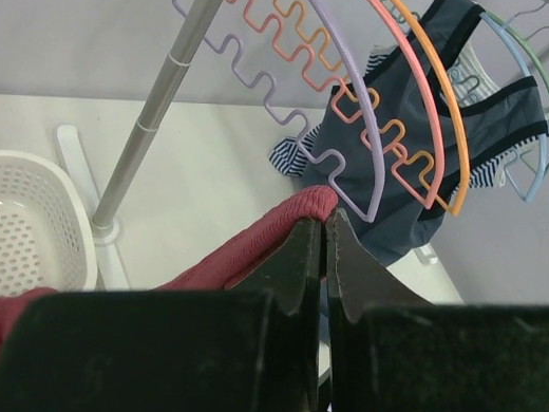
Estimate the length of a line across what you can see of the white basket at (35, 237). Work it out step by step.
Actual size ≈ 16.3 cm
Edge pixels: (37, 157), (37, 286)
Apparent size = 286 − 157 = 129 px
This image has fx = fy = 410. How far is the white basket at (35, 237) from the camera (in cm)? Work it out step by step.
Depth = focal length × actual size / apparent size = 410 × 16.3 / 129 = 51.8 cm
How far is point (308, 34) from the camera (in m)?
0.840
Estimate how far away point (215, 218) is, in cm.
71.9
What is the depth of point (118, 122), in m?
0.728
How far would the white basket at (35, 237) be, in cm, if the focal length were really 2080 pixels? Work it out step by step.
Depth = focal length × actual size / apparent size = 2080 × 16.3 / 129 = 262.8 cm
